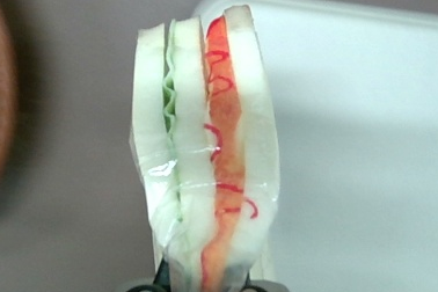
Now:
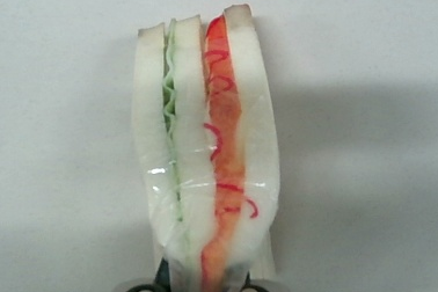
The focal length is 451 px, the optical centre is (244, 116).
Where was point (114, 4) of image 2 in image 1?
[375, 102]
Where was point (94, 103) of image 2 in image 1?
[348, 154]
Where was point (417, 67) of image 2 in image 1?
out of view
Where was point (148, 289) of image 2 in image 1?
on the gripper
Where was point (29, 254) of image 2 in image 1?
[283, 233]
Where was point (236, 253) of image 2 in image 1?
moved
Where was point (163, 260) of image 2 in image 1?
on the gripper
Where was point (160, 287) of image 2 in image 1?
on the gripper
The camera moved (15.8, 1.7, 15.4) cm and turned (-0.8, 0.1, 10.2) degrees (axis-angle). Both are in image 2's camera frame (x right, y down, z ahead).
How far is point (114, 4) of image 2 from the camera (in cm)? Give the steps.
In image 1: (375, 102)
Lens distortion: small
Without the rotation = (375, 102) rotated by (0.8, -0.1, -10.2) degrees = (369, 73)
Shift in x = 369 - 114 = 255 px
Pixels from centre = 369 - 244 = 125 px
Depth = (focal length * move right - pixels from centre * move ahead) / shift = (451 * 15.8 - 125 * 15.4) / 255 = (7125.8 - 1925) / 255 = 5200.8 / 255 = 20.4 cm
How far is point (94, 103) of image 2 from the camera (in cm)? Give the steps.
In image 1: (348, 154)
Lens distortion: small
Without the rotation = (348, 154) rotated by (0.8, -0.1, -10.2) degrees = (352, 129)
Shift in x = 352 - 94 = 258 px
Pixels from centre = 352 - 244 = 108 px
Depth = (focal length * move right - pixels from centre * move ahead) / shift = (451 * 15.8 - 108 * 15.4) / 258 = (7125.8 - 1663.2) / 258 = 5462.6 / 258 = 21.2 cm
